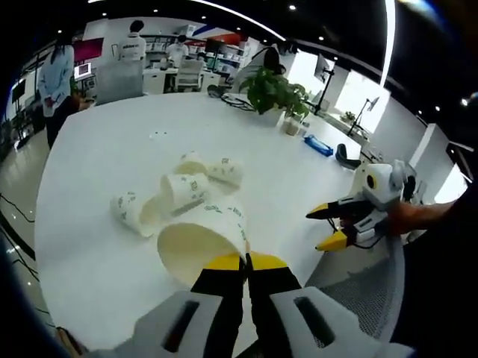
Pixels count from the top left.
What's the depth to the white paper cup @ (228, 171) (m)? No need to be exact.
The white paper cup @ (228, 171) lies at roughly 0.36 metres from the camera.
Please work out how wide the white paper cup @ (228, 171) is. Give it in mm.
Side to side, the width of the white paper cup @ (228, 171) is about 55 millimetres.
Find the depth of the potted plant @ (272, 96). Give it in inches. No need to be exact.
The range from the camera to the potted plant @ (272, 96) is 27 inches.
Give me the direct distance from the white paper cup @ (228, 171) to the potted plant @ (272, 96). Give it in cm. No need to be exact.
The Euclidean distance from the white paper cup @ (228, 171) to the potted plant @ (272, 96) measures 55 centimetres.
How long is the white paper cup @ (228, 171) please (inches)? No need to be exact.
At full length, the white paper cup @ (228, 171) measures close to 3 inches.
